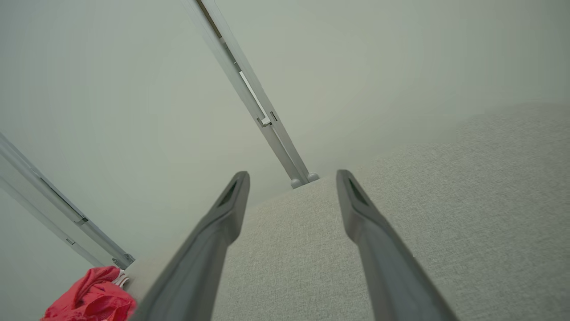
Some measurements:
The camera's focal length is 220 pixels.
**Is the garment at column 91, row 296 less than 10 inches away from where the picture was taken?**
no

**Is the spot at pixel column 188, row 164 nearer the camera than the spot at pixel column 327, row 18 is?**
no

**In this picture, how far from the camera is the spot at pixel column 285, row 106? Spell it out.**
twenty-eight inches

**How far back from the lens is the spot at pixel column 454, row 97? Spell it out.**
twenty-six inches

